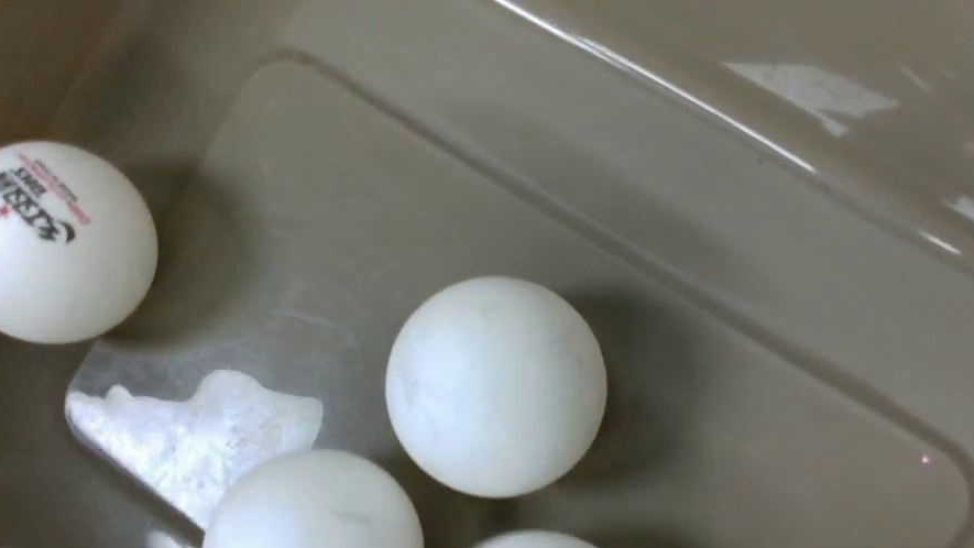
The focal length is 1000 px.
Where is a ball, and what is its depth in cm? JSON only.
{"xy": [47, 240], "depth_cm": 18.2}
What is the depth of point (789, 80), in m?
0.186
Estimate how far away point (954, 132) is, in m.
0.170
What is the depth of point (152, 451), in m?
0.212
